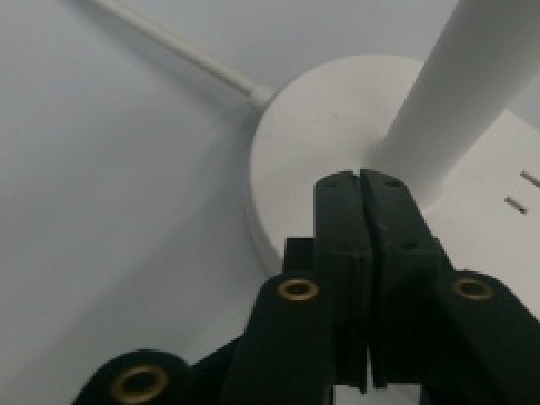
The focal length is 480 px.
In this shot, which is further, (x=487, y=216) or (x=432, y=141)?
(x=487, y=216)

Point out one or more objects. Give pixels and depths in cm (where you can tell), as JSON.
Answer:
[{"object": "thin white cord", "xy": [118, 12]}, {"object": "round white stem", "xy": [507, 36], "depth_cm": 8.7}]

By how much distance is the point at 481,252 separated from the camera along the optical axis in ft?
0.486

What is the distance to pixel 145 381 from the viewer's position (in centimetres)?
6.1

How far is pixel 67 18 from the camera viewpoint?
210 millimetres

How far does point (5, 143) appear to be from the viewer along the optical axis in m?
0.186

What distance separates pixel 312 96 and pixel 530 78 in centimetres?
8.1

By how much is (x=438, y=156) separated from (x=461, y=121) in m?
0.014

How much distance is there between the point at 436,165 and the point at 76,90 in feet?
0.483

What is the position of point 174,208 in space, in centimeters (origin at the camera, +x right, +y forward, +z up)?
(-3.4, 18.0, -0.2)

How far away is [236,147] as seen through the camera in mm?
191

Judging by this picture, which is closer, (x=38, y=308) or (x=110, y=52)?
(x=38, y=308)

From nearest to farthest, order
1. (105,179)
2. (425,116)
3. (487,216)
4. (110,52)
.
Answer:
(425,116) → (487,216) → (105,179) → (110,52)

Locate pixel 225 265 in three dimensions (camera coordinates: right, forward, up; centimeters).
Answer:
(-1.5, 17.3, -2.2)

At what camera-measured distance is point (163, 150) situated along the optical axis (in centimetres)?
18.9

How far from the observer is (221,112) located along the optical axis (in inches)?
7.75

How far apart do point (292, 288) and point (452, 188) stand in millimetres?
102

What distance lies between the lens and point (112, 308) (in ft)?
0.542
